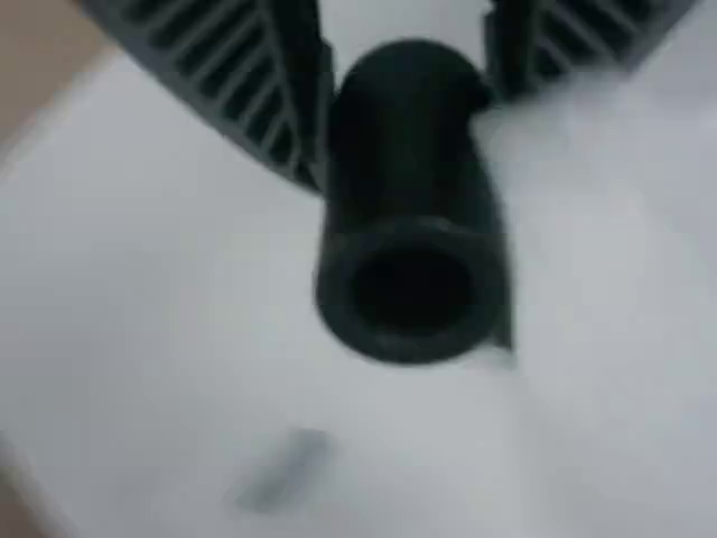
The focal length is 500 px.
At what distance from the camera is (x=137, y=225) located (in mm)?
225

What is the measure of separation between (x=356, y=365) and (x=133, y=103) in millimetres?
157

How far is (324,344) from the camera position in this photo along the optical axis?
254 millimetres

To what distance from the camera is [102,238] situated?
225 mm

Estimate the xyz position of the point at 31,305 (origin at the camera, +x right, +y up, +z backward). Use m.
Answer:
(-0.153, -0.016, -0.228)

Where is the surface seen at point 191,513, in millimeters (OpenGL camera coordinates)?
(-95, -128, -266)

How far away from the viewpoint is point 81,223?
22.2cm

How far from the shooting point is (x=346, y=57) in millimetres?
217

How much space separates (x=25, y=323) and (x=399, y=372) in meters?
0.177

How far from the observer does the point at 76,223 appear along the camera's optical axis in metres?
0.222

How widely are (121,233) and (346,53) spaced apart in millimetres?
126

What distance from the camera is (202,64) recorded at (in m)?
0.068

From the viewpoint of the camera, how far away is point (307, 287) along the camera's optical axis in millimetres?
244
